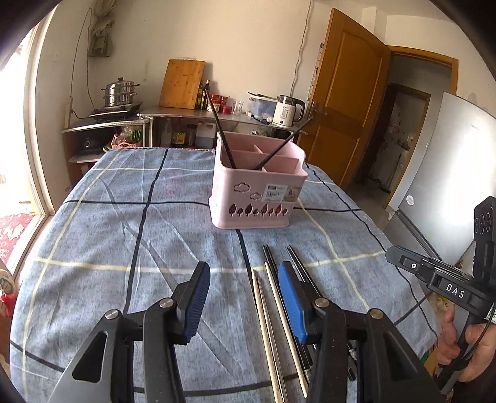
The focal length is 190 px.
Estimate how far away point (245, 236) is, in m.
0.315
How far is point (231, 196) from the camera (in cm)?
29.3
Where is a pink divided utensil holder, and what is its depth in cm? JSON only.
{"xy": [257, 192], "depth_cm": 29.9}
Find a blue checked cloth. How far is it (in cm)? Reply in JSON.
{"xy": [124, 217], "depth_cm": 28.5}
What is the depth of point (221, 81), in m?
1.306
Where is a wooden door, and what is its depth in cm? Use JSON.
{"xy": [347, 93], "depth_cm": 120.1}
